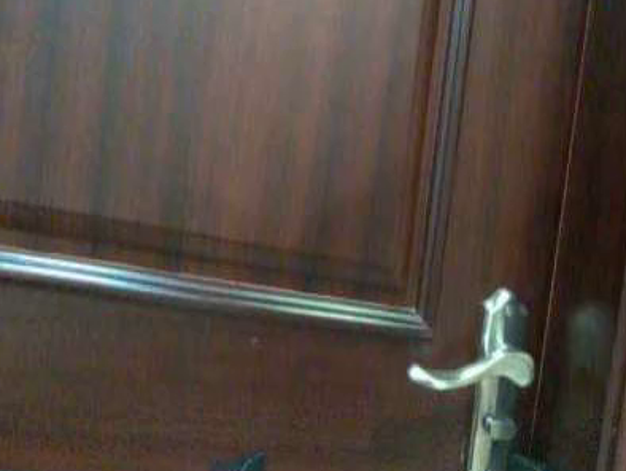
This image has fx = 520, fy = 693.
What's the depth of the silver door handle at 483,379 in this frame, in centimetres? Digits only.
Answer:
42.3
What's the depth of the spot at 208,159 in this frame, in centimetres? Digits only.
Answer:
44.1
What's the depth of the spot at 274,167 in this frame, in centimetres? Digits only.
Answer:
44.7
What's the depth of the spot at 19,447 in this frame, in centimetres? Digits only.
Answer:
43.1
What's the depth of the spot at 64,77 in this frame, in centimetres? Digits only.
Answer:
42.7
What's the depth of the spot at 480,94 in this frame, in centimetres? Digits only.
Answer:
46.2
